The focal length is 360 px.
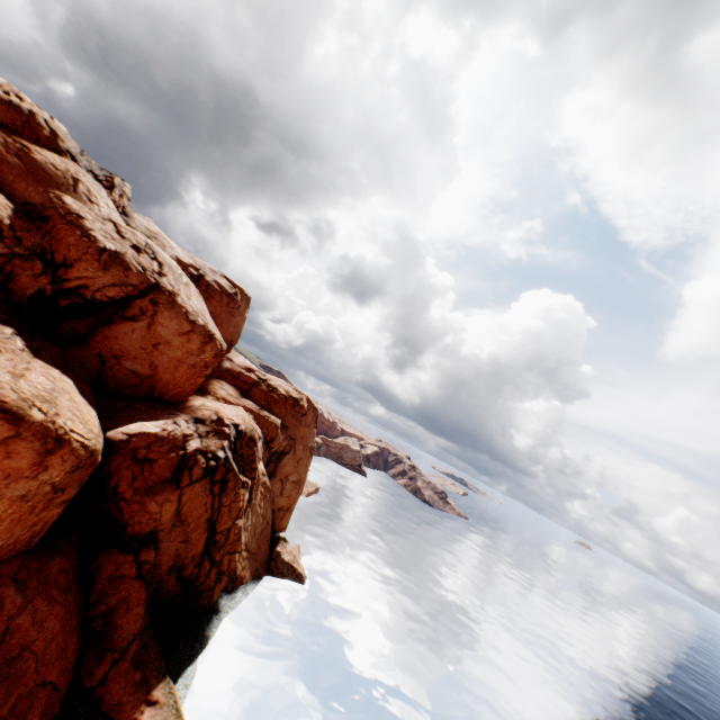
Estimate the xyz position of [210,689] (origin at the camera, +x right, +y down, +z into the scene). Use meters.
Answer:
(-10.40, 22.97, 25.12)

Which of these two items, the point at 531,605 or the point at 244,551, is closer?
the point at 244,551

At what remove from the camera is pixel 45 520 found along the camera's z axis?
786 inches

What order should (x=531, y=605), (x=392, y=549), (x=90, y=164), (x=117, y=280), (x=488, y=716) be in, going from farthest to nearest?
(x=531, y=605) → (x=392, y=549) → (x=488, y=716) → (x=90, y=164) → (x=117, y=280)

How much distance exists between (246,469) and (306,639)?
57.0 feet

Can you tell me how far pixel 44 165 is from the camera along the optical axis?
90.8ft

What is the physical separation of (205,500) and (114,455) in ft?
26.1

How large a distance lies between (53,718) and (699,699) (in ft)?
376

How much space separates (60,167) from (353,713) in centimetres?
4986

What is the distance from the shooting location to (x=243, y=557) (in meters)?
37.8

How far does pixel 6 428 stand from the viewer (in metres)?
17.9

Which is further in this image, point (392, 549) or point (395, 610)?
point (392, 549)

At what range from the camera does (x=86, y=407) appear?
22578 millimetres

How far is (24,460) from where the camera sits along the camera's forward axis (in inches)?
722

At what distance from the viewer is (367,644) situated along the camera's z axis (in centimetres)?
3834

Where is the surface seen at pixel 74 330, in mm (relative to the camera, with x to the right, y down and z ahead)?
(-22132, -2314, 27938)

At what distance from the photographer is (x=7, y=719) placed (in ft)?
53.5

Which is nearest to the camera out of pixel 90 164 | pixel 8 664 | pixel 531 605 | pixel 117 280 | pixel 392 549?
pixel 8 664

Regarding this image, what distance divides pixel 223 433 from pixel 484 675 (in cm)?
4348

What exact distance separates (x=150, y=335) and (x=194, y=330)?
3.58 metres

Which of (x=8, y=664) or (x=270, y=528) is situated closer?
(x=8, y=664)

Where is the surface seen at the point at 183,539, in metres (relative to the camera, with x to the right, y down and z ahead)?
(-13.53, 13.79, 27.67)

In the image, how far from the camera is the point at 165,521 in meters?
25.6
